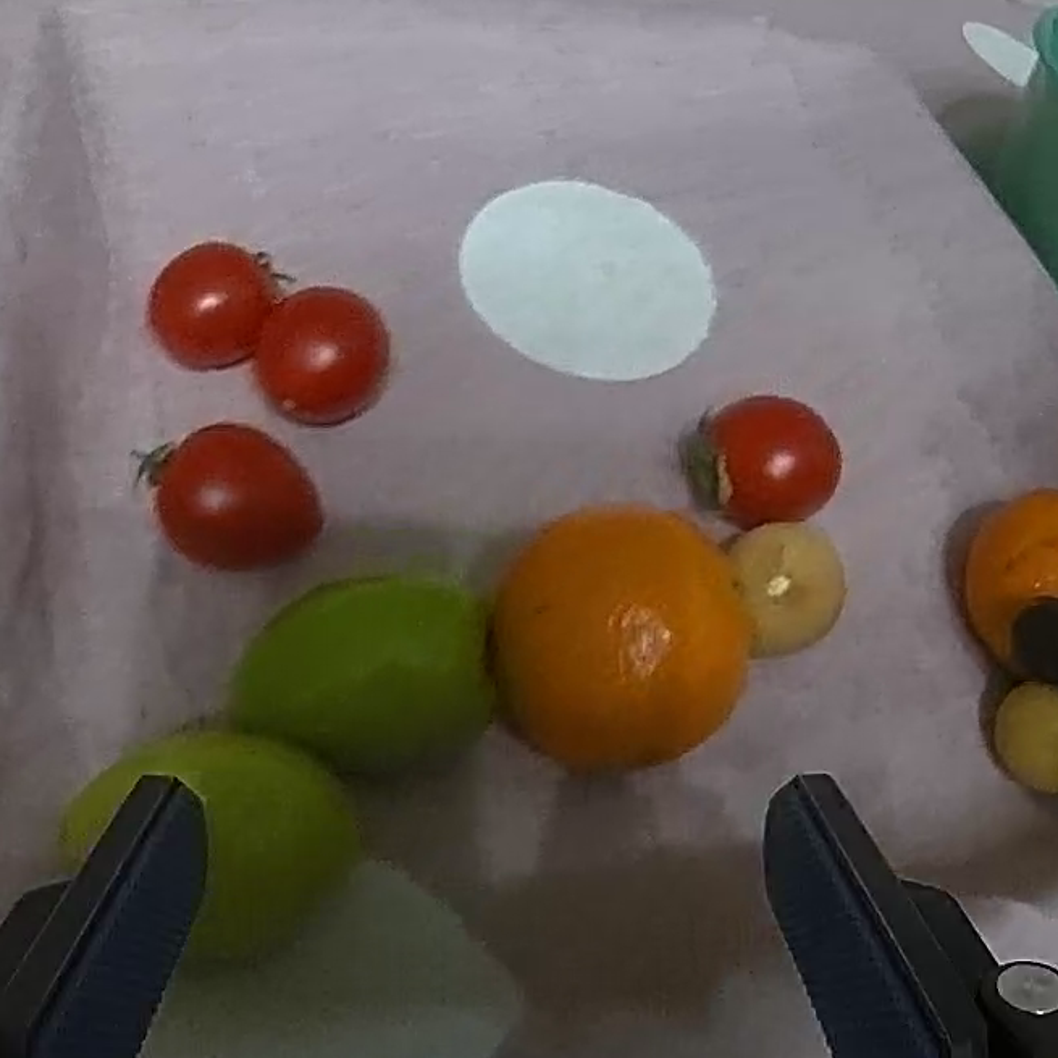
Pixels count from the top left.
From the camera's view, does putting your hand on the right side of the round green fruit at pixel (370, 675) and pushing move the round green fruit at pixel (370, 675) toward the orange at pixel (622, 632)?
No
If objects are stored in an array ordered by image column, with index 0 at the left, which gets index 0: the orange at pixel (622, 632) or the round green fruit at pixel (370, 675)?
The round green fruit
